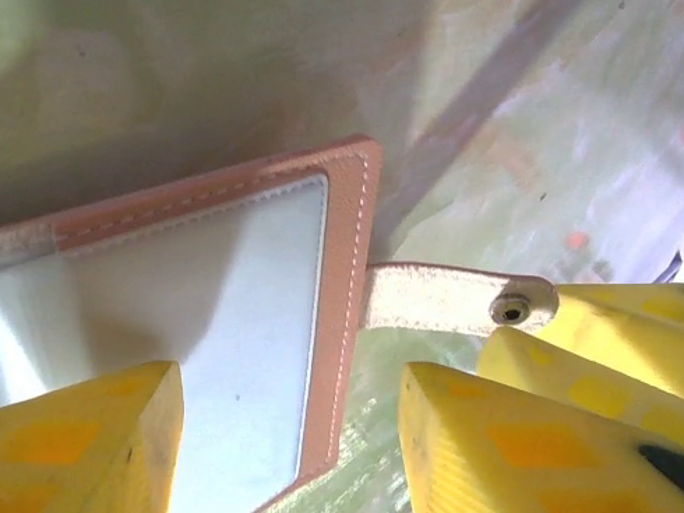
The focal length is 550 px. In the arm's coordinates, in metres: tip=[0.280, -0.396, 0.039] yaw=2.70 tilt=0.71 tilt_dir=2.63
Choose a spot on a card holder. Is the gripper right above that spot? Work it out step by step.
Card holder: pixel (214, 267)
Spot straight below the gripper: (248, 315)
Error right in the picture ≈ -0.006 m
Error up in the picture ≈ 0.014 m
Picture right, in the arm's axes = (cos(yaw), sin(yaw)) = (cos(2.70), sin(2.70)) = (-0.904, 0.427)
Picture up, in the arm's axes = (-sin(yaw), cos(yaw)) = (-0.427, -0.904)
Move = error right · picture right + error up · picture up = -0.006 · (-0.904, 0.427) + 0.014 · (-0.427, -0.904) = (-0.001, -0.015) m
Target = tip + move = (0.280, -0.396) + (-0.001, -0.015) = (0.279, -0.411) m
Distance to move = √((-0.001)² + (-0.015)²) = 0.015 m
Lined up (within 0.02 m)? 0.015 < 0.02, so yes
